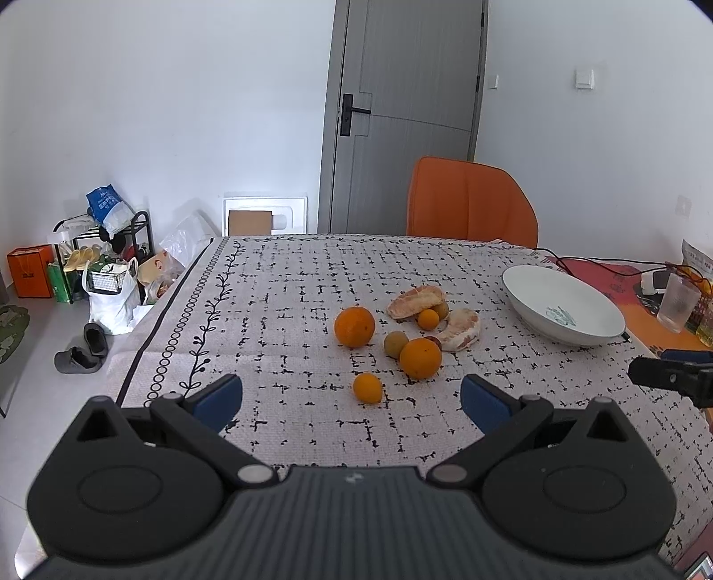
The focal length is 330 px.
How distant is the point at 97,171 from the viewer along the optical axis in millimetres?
1409

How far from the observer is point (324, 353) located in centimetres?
32.5

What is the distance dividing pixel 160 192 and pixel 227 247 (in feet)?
4.748

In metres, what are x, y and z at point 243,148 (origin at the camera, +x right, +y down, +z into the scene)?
(-0.586, -0.786, 1.561)

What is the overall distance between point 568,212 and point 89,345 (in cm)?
222.7

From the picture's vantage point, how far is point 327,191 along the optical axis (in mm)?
1744

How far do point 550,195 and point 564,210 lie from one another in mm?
113

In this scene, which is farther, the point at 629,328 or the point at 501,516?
the point at 629,328

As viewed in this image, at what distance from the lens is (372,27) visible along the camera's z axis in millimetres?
1322

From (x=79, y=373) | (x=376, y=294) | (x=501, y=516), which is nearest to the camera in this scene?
(x=501, y=516)

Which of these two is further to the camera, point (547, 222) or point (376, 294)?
point (547, 222)

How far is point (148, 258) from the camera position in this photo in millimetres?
1648

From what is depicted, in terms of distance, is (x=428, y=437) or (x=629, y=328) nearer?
(x=428, y=437)

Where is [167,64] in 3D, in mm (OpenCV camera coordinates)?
(-994, -1239, 1229)

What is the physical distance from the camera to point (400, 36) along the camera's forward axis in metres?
1.366

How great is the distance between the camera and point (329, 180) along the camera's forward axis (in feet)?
5.641

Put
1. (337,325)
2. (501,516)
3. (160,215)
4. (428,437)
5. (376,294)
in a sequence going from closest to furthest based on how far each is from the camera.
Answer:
(501,516) < (428,437) < (337,325) < (376,294) < (160,215)

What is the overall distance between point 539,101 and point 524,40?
0.378 meters

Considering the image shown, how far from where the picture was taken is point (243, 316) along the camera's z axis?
0.360 meters

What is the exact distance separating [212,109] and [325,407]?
1733 millimetres

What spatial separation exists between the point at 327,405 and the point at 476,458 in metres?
0.213

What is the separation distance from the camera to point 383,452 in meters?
0.226

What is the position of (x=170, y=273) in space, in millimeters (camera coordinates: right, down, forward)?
(-965, -127, 1555)
